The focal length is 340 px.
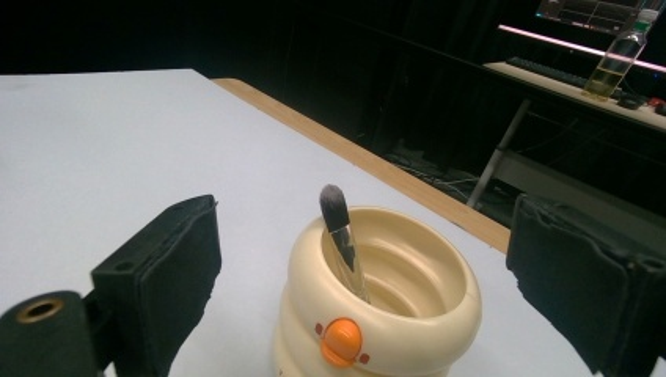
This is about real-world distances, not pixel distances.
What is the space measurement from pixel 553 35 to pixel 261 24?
1193 millimetres

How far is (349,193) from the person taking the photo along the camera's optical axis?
40.7 cm

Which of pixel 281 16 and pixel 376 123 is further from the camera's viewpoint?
pixel 376 123

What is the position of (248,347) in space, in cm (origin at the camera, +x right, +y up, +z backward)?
(-5.4, -10.4, -22.1)

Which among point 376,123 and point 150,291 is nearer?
point 150,291

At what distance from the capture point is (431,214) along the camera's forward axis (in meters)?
0.409

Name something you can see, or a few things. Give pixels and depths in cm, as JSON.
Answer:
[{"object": "brush", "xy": [341, 236], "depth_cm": 18.4}, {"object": "cup", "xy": [377, 313], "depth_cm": 14.4}, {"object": "orange button", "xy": [343, 340], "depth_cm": 14.0}, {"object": "bottle", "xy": [619, 60], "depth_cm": 100.6}]

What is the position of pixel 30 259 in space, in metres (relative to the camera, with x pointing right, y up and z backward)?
(-0.211, -0.050, -0.237)

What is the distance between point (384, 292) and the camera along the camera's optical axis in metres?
0.244

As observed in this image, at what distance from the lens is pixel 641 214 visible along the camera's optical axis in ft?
4.407

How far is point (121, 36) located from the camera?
3.452 feet

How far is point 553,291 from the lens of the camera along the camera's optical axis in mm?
77

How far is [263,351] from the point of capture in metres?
0.221

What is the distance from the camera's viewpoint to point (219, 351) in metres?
0.214

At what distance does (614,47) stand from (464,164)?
1.074 m

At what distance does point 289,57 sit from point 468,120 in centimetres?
107.0

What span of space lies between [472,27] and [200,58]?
4.594ft

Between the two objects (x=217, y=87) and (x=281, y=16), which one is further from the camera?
(x=281, y=16)
